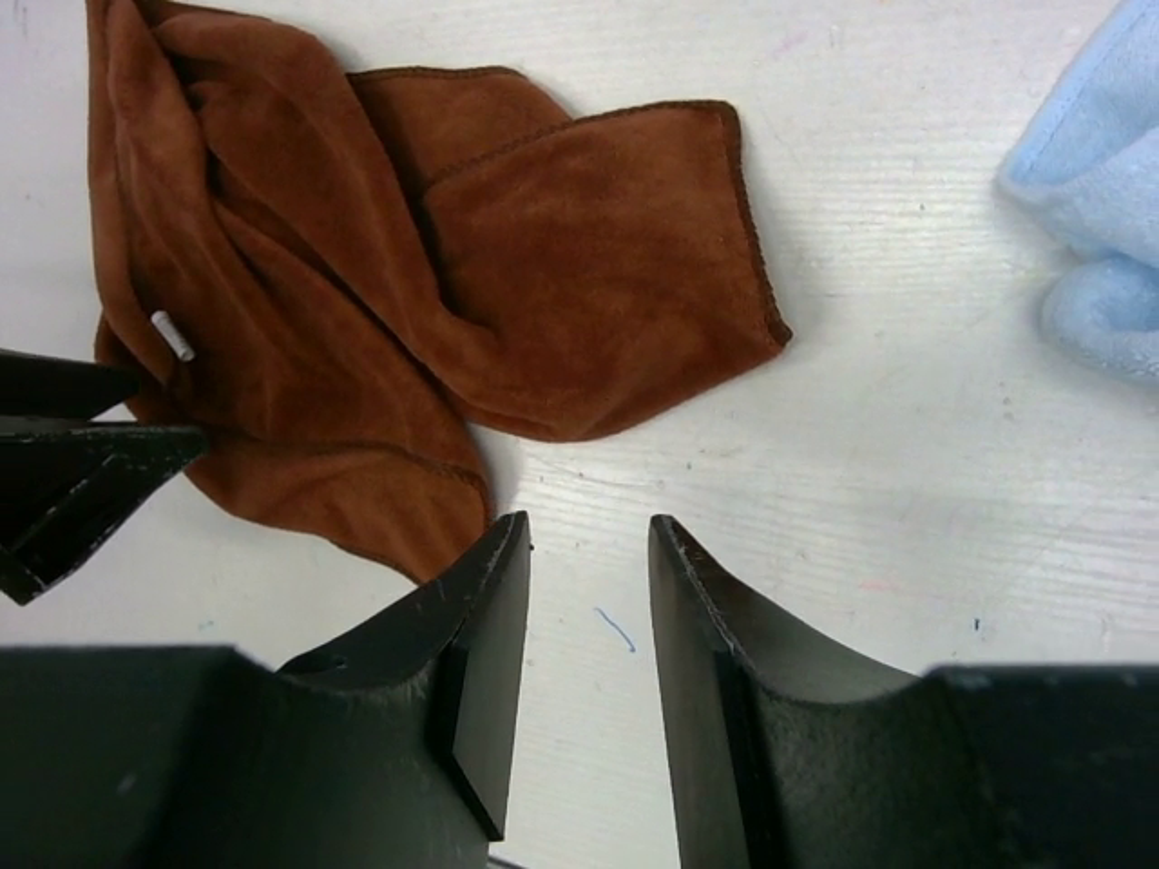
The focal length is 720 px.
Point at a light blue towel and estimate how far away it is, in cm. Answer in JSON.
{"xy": [1109, 134], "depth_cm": 20.3}
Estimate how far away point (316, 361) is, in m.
0.32
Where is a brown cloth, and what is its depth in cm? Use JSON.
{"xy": [388, 254], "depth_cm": 27.4}
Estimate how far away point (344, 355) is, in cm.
30.7
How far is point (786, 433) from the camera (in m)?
0.26
